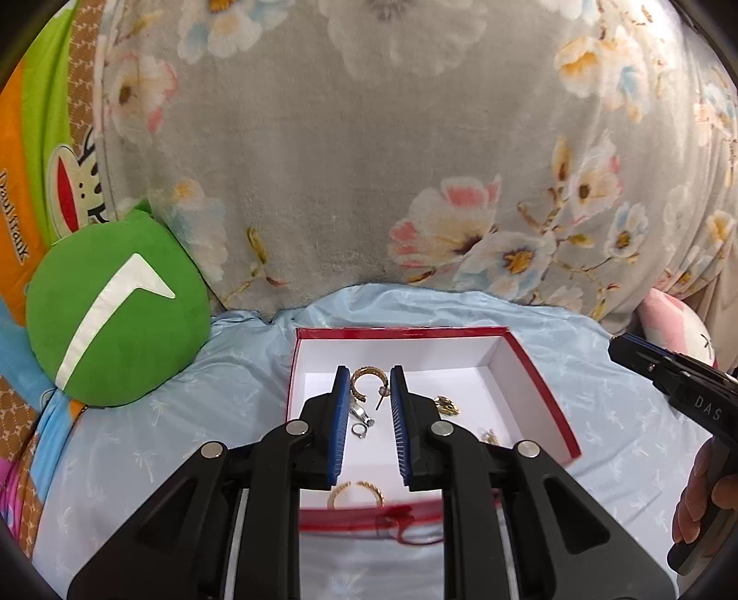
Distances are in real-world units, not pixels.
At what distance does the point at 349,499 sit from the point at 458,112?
50.8 centimetres

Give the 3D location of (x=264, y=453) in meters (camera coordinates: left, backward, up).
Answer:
(0.029, -0.067, -0.043)

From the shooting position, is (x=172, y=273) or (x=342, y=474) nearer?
(x=342, y=474)

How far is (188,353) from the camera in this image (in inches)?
16.05

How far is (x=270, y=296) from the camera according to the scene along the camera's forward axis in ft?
1.67

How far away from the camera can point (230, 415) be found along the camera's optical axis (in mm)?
344

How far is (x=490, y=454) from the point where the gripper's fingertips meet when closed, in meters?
0.07

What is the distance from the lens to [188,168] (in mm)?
326

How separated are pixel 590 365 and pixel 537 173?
0.41 meters

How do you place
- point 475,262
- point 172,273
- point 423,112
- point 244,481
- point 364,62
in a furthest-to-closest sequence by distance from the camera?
1. point 475,262
2. point 172,273
3. point 423,112
4. point 364,62
5. point 244,481

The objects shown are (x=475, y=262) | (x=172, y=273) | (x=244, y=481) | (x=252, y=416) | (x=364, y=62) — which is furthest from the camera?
(x=475, y=262)

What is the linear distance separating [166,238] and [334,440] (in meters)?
0.48

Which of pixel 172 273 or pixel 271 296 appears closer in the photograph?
pixel 172 273

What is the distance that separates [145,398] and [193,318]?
163 millimetres

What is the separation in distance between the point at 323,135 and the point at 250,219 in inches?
6.69

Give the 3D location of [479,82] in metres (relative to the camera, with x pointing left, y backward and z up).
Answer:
(-0.150, -0.281, 0.295)

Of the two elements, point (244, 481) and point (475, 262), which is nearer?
point (244, 481)

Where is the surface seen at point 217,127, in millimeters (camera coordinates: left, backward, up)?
(209, -296, 237)

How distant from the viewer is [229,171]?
1.126 feet

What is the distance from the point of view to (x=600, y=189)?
0.39m

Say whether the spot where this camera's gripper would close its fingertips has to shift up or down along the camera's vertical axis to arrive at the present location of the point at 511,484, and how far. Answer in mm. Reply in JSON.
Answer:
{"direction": "down", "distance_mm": 16}

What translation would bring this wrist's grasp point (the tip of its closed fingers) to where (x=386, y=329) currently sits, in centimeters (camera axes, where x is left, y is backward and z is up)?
(-2.5, -26.7, -0.7)

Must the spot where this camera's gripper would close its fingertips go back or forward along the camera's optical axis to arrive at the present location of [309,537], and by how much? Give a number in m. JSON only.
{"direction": "forward", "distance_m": 0.089}

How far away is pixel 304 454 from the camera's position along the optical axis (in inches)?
2.89

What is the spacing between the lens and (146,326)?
1.104 ft

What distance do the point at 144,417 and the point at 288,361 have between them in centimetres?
26.3

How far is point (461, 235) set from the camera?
0.46m
